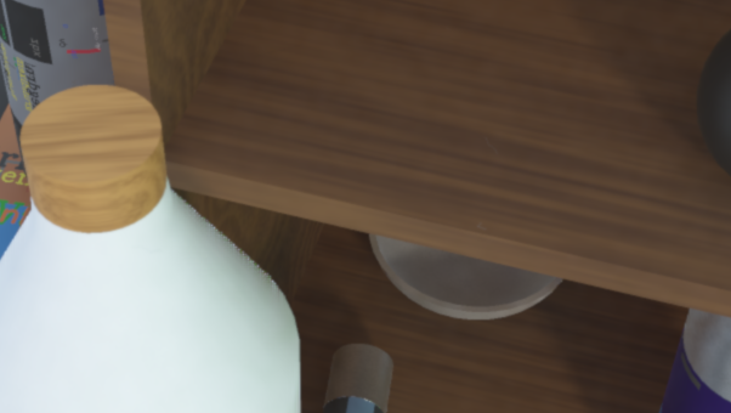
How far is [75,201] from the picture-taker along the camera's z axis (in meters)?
0.312

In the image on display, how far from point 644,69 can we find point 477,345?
0.214 metres

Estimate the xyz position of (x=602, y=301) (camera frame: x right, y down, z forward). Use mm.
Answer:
(108, 43, 675)

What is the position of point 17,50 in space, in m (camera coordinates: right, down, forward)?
(-0.153, -0.069, 0.652)

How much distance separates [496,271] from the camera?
68.1 centimetres

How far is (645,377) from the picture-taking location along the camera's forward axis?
2.123 ft

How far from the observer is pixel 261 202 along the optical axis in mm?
443

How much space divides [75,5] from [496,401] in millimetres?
245

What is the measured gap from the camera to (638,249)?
0.422m

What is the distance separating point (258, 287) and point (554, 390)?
0.299 metres

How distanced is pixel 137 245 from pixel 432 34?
18.5cm

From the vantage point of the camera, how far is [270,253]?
609mm

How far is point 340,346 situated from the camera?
0.655 m

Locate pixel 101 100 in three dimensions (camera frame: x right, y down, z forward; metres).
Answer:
(-0.058, -0.023, 0.325)

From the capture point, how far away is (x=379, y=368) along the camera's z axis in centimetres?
61.8

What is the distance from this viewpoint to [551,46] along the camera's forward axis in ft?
1.578
